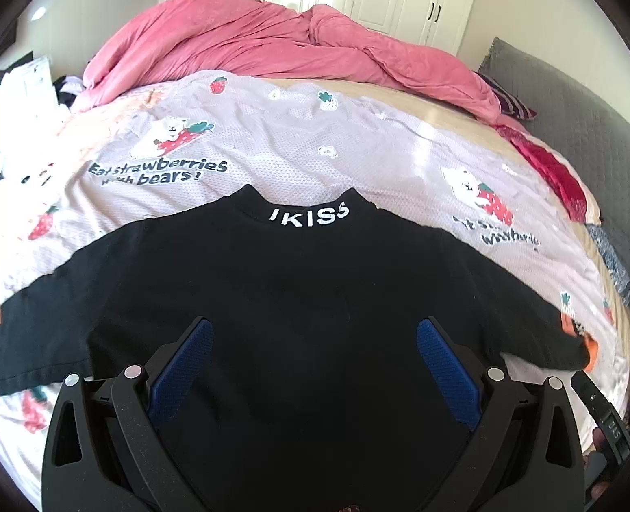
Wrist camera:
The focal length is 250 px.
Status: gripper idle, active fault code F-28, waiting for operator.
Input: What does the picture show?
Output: A black long-sleeved top with white lettering on its collar lies spread on a bed with a strawberry-print sheet, with two black gripper jaws with blue pads in front.
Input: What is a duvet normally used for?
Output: It is used to keep a person warm in bed.
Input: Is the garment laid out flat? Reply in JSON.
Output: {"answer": "yes"}
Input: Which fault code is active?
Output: Fault code F-28
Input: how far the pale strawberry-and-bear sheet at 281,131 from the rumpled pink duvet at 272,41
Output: 61.1 cm
